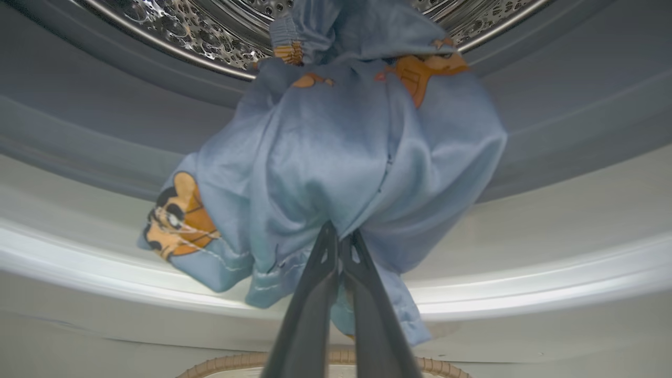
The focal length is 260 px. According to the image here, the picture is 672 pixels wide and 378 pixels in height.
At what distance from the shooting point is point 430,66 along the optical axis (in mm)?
97

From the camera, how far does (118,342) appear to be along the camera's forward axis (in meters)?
0.216

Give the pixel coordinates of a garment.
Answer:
[336, 158]

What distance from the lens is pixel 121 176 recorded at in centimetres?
9.3

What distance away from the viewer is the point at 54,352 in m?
0.204

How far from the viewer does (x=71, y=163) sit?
0.277 ft

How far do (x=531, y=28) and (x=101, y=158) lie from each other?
16.6 centimetres

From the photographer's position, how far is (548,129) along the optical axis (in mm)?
73

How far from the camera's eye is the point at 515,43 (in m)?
0.098

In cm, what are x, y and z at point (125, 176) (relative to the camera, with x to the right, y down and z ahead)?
(-7.7, -0.9, 9.3)

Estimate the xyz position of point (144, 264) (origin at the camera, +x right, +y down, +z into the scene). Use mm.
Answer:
(-104, 35, 137)

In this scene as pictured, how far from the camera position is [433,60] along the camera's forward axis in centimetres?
9.8

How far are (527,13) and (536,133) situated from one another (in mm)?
63
